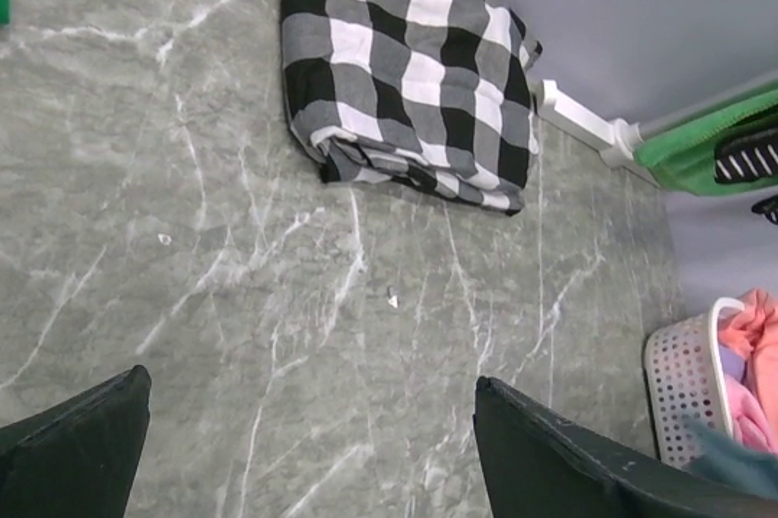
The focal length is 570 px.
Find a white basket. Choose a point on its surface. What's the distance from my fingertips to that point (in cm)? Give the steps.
Where the fingertips would meet: pixel (310, 386), depth ≈ 14.9 cm
White basket: pixel (682, 388), depth ≈ 62.1 cm
Ahead = object depth - fingertip depth = 62.1 - 14.9 = 47.2 cm
Right of the fingertips ≈ 39.3 cm
Down from the fingertips ≈ 5.9 cm
Total distance = √(ahead² + right² + down²) = √(47.2² + 39.3² + 5.9²) = 61.7 cm
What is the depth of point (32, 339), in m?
0.261
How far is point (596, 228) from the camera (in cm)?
66.7
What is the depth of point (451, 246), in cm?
47.8
